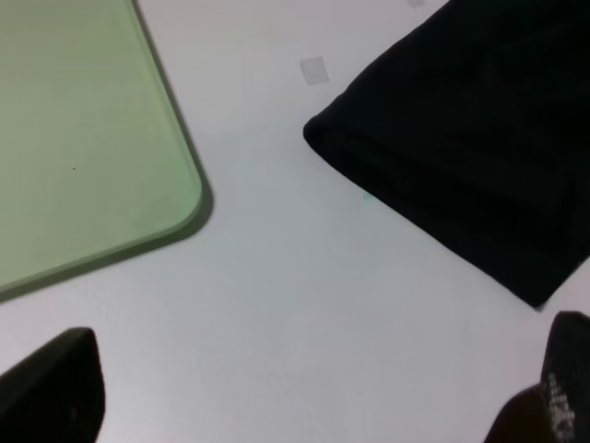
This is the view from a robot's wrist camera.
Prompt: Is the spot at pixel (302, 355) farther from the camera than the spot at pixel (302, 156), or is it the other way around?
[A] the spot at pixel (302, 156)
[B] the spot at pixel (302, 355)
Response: [A]

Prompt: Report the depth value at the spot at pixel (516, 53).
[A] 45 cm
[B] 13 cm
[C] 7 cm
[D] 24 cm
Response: [A]

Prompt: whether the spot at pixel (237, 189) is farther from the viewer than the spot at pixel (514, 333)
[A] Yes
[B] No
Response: [A]

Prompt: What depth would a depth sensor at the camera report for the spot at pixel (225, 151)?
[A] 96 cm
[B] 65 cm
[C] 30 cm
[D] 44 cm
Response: [D]

